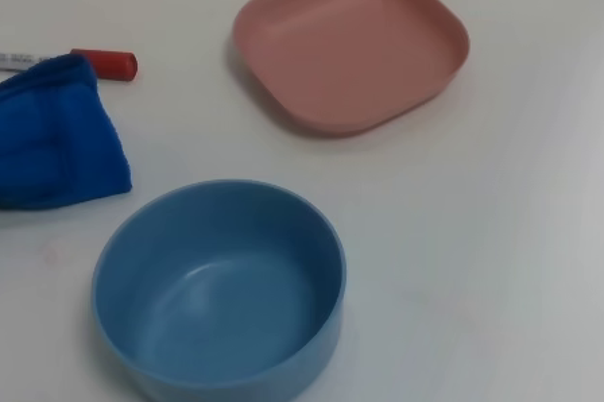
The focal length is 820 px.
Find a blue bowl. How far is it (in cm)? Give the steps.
Pixel: (221, 297)
Endpoints: (127, 373), (326, 219)
Size in the image = √((326 - 127)² + (373 - 219)²) = 252 px
Actual size ≈ 11.6 cm
Distance = focal length × actual size / size in the image = 820 × 11.6 / 252 = 37.7 cm
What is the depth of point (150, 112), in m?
0.50
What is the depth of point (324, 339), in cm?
36.4
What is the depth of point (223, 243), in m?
0.42
